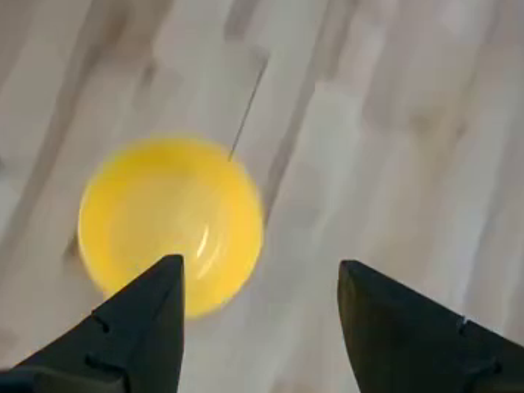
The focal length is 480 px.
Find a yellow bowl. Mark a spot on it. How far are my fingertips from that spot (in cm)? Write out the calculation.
Where the fingertips would meet: at (269, 279), depth ≈ 11.0 cm
Yellow bowl: at (170, 203), depth ≈ 35.5 cm
Ahead = object depth − fingertip depth = 35.5 − 11.0 = 24.5 cm
Right of the fingertips ≈ -5.1 cm
Down from the fingertips ≈ -1.3 cm
Total distance = √(ahead² + right² + down²) = √(24.5² + (-5.1)² + (-1.3)²) = 25.1 cm
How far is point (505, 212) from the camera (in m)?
0.41
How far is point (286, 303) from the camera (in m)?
0.36
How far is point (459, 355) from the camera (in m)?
0.06
